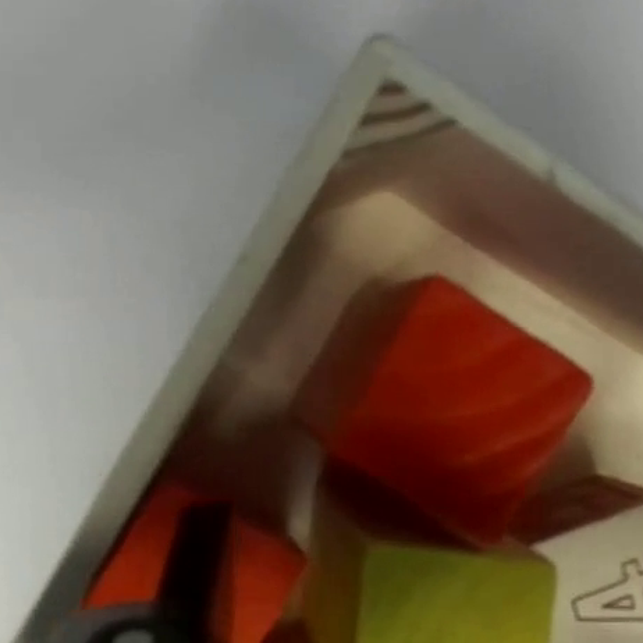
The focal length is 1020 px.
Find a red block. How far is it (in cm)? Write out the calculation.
Location: (441, 401)
Endpoints: (387, 485), (493, 312)
Apparent size = √((493 − 387)² + (485 − 312)²) = 203 px
Real size ≈ 3.0 cm
Distance from the camera = focal length × real size / apparent size = 1020 × 3.0 / 203 = 15.1 cm
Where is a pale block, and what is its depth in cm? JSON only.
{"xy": [596, 522], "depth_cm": 18.8}
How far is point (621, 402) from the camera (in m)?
0.214
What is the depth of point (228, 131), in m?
0.200
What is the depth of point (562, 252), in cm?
17.5
